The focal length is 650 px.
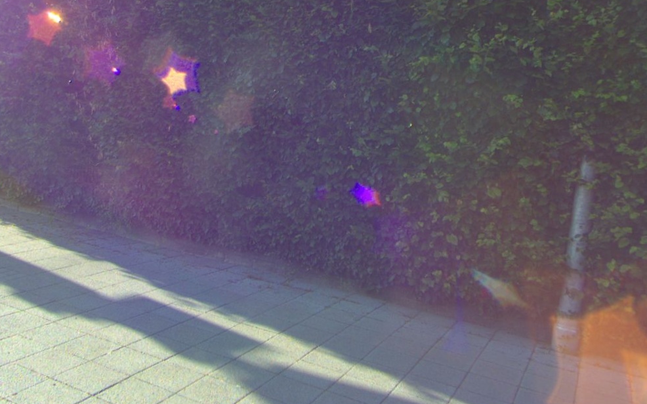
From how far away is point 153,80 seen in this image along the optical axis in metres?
6.22

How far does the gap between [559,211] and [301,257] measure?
2198 millimetres

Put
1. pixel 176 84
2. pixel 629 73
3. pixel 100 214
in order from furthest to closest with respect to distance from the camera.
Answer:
pixel 100 214, pixel 176 84, pixel 629 73

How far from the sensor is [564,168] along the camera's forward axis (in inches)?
201

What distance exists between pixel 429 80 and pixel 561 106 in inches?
38.7

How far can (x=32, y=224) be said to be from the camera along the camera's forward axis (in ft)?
22.7

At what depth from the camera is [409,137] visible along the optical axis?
17.9 feet

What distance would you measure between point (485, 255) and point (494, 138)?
35.4 inches

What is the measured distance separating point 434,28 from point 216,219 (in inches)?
108

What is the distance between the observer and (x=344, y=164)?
18.9ft

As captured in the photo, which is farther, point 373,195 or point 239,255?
point 239,255

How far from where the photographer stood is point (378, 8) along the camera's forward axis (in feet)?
17.8

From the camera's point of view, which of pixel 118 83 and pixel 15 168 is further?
pixel 15 168

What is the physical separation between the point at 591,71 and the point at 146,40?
3975 mm

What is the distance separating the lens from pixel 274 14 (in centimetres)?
579

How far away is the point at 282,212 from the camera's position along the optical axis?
6.06m

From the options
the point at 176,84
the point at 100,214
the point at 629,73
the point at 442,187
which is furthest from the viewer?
the point at 100,214

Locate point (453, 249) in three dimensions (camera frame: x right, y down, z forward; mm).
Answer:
(1036, 362, 5470)

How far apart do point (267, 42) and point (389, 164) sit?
1.54 meters

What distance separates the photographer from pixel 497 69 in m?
5.04

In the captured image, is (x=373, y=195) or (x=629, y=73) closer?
(x=629, y=73)

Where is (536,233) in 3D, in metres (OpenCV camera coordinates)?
(1.60, 0.22, 5.22)

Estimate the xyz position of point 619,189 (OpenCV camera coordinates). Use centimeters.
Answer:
(205, -10, 485)
